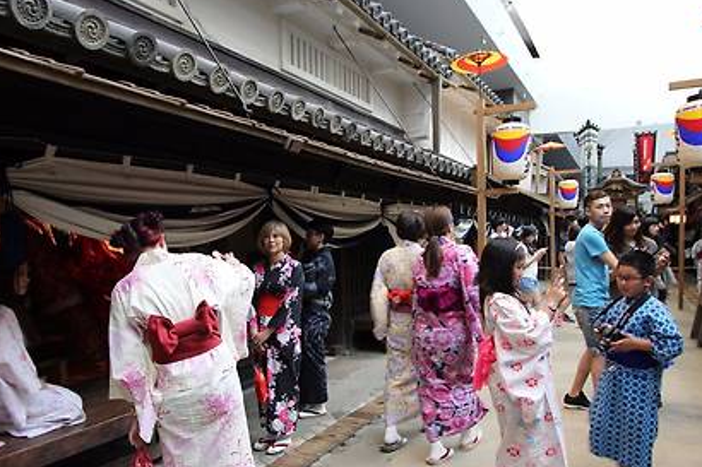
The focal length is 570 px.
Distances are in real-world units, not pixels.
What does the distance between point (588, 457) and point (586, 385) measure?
8.48 feet

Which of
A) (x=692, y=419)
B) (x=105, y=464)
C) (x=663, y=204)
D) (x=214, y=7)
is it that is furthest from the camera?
(x=663, y=204)

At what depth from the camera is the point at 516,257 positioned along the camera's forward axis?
3.61 metres

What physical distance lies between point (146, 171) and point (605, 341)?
3.66 meters

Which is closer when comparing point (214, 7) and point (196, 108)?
point (196, 108)

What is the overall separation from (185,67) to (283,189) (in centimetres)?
275

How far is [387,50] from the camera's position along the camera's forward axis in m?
10.4

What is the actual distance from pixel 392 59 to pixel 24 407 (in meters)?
8.83

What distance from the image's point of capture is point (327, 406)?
6.23m

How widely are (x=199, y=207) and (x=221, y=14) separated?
10.00ft

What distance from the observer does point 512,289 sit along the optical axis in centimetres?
363

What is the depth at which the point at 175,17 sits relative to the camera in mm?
6181

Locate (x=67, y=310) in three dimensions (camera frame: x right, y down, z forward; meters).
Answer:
(-2.98, 0.81, 5.90)

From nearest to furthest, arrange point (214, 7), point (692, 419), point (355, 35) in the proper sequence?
1. point (692, 419)
2. point (214, 7)
3. point (355, 35)

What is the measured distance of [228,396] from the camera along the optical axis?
3189mm

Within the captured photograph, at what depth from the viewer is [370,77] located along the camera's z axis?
35.3 ft

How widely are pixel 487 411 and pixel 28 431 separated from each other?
419 centimetres

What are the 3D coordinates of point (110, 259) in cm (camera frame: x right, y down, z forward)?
(-260, 28, 609)

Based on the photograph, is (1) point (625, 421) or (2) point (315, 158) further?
(2) point (315, 158)

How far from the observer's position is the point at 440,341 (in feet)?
15.4

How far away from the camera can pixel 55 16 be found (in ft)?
9.40

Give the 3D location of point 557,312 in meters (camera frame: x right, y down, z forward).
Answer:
(1.42, 0.54, 3.89)

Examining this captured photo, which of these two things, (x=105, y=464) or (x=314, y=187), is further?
(x=314, y=187)
